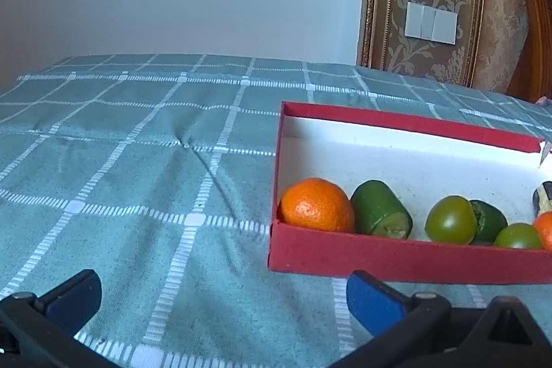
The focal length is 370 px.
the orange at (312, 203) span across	39 mm.
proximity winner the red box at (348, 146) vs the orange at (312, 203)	The orange.
